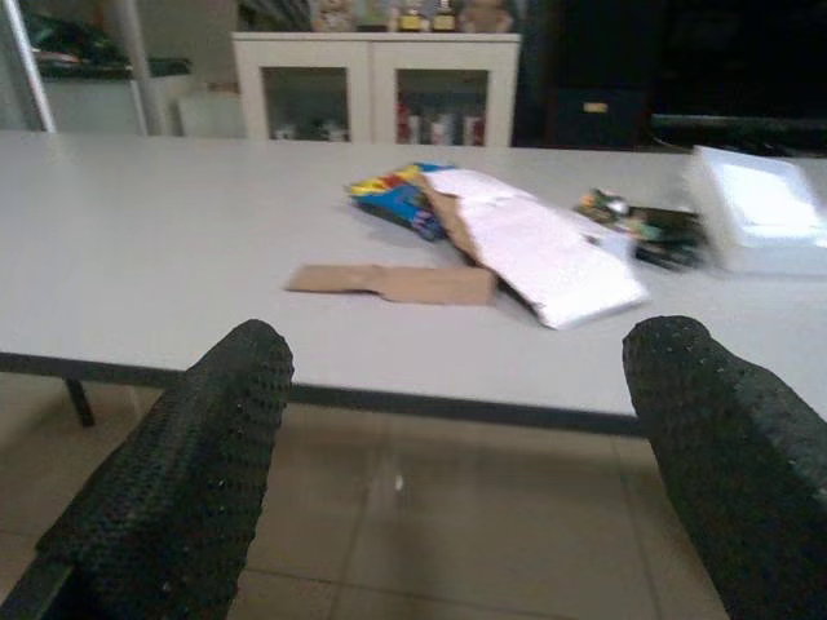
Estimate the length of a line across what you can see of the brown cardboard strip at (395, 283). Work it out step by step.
Actual size: about 16.0 cm
Opposite edges: (290, 281), (494, 286)
Size in the image = sqrt((494 - 290)^2 + (286 - 281)^2) = 204 px
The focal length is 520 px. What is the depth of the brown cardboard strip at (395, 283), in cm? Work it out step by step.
Distance from the camera = focal length * actual size / size in the image = 520 * 16.0 / 204 = 40.8 cm
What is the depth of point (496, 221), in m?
0.46
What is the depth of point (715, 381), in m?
0.07
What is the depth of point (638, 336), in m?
0.10
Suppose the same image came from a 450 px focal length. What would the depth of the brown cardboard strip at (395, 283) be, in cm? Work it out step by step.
Distance from the camera = focal length * actual size / size in the image = 450 * 16.0 / 204 = 35.3 cm
